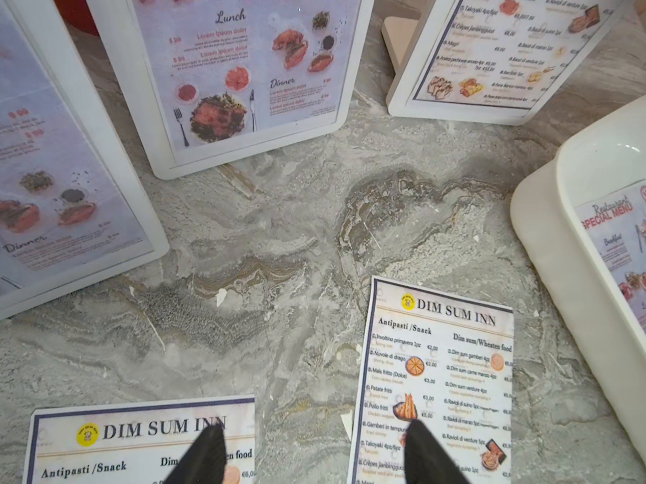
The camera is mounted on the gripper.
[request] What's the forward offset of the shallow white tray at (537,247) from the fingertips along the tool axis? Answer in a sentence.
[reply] Along the tool axis, the shallow white tray at (537,247) sits beyond the tool tip by 0.208 metres.
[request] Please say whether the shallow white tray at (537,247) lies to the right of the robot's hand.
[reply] yes
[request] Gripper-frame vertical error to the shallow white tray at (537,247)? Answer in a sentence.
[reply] The gripper's vertical error to the shallow white tray at (537,247), expressed in its own frame, is 0.054 metres down.
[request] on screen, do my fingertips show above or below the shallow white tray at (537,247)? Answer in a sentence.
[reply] The fingertips appear below the shallow white tray at (537,247) in the camera image.
